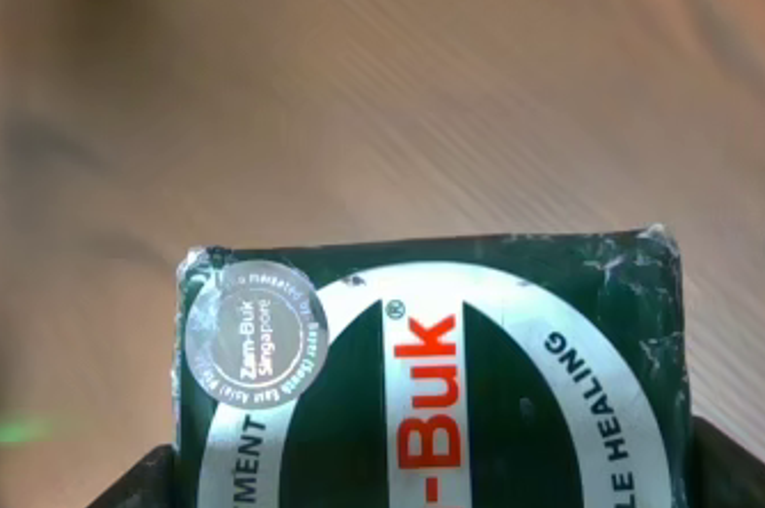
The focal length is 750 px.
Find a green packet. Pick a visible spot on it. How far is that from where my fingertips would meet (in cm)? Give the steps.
Where the fingertips would meet: at (410, 500), depth ≈ 9.5 cm
Green packet: at (431, 383), depth ≈ 8.6 cm
Ahead = object depth - fingertip depth = 8.6 - 9.5 = -0.9 cm
Right of the fingertips ≈ 0.2 cm
Down from the fingertips ≈ -1.7 cm
Total distance = √(ahead² + right² + down²) = √((-0.9)² + 0.2² + (-1.7)²) = 1.9 cm
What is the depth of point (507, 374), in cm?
8.6
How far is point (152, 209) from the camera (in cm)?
34.5
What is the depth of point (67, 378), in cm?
37.1
